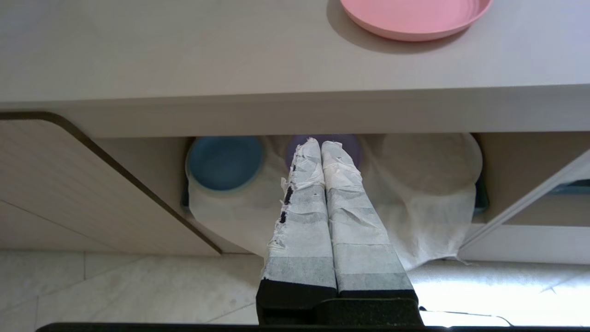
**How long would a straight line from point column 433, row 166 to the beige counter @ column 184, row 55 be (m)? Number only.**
0.640

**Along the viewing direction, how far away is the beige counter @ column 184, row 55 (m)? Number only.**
0.417

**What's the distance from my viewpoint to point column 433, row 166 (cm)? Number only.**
77.2

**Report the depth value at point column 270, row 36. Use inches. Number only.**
16.5

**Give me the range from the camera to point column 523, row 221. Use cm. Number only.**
75.6

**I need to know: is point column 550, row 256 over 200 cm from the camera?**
no

